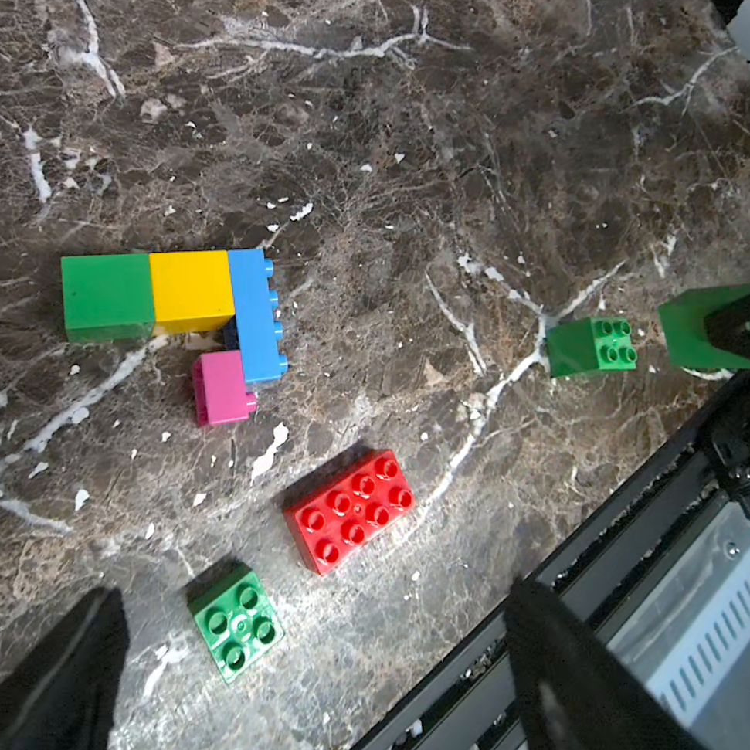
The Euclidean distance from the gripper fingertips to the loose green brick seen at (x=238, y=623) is 16.4 cm.
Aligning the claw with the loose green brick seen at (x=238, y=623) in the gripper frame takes 3.1 cm left and 13.6 cm down.
